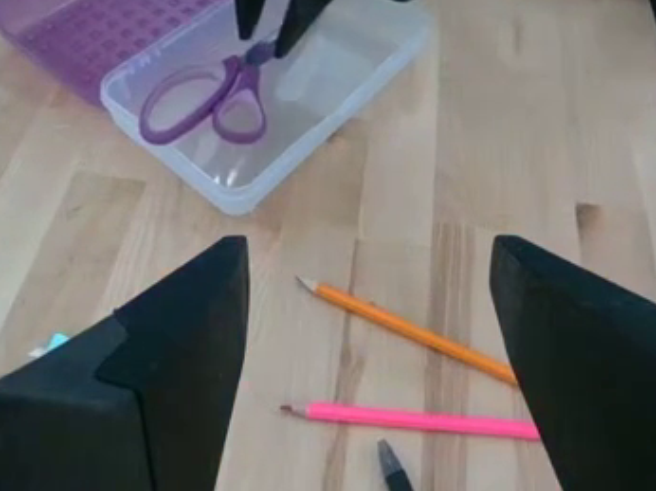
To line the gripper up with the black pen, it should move 2.6 cm right and 18.9 cm down.
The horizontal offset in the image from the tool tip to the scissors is 7.9 cm left.
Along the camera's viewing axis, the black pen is 30.0 cm out.
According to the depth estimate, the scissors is 44.0 cm from the camera.
